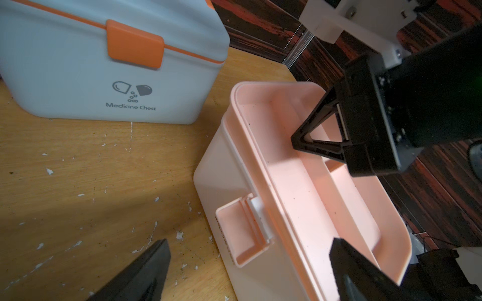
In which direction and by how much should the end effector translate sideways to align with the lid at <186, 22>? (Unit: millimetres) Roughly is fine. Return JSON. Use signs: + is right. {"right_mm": -63}
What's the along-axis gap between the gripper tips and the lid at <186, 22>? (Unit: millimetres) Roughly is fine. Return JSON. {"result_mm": 154}
